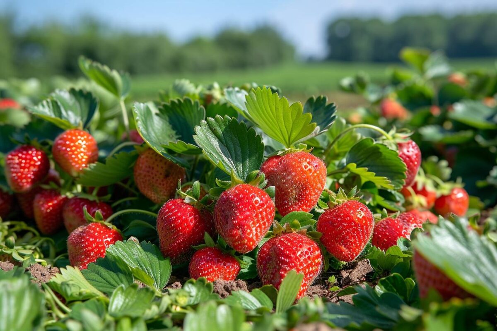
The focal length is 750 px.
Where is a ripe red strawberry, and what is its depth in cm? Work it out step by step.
Location: (243, 216)
Endpoints: (236, 251), (250, 185)
Apparent size = sqrt((250 - 236)**2 + (251 - 185)**2) = 67 px
True size ~ 4.0 cm
Depth = focal length * true size / apparent size = 750 * 4.0 / 67 = 44.8 cm
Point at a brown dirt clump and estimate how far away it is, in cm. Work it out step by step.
Location: (228, 286)
Endpoints: (214, 289), (246, 285)
Apparent size = sqrt((246 - 214)**2 + (289 - 285)**2) = 32 px
True size ~ 1.9 cm
Depth = focal length * true size / apparent size = 750 * 1.9 / 32 = 44.5 cm
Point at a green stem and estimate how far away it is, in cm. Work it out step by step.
Location: (354, 128)
Endpoints: (324, 149), (384, 130)
Apparent size = sqrt((384 - 324)**2 + (149 - 130)**2) = 63 px
True size ~ 4.5 cm
Depth = focal length * true size / apparent size = 750 * 4.5 / 63 = 53.6 cm
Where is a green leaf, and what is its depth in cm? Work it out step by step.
Location: (230, 145)
Endpoints: (196, 125), (260, 165)
Apparent size = sqrt((260 - 196)**2 + (165 - 125)**2) = 75 px
True size ~ 4.8 cm
Depth = focal length * true size / apparent size = 750 * 4.8 / 75 = 48.0 cm
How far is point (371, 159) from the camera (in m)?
0.528
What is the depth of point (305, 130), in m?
0.476
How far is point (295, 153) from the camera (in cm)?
47.6
